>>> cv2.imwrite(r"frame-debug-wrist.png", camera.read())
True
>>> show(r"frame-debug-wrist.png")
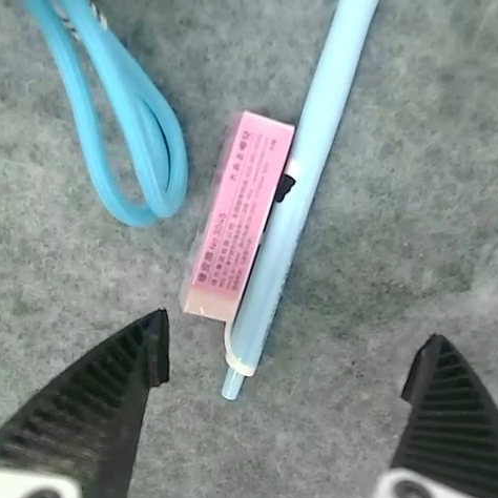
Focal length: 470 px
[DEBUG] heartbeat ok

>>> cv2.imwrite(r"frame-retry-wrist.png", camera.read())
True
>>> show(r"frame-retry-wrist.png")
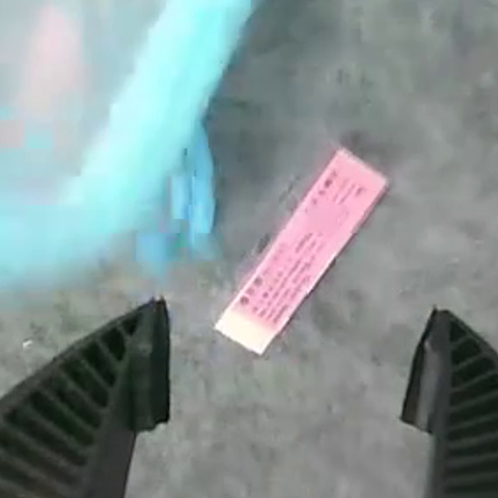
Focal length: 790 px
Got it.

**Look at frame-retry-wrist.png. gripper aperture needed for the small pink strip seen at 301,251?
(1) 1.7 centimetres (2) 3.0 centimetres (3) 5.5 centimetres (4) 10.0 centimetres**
(1)

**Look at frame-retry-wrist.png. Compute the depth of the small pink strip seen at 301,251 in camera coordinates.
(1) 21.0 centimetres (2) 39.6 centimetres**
(1)

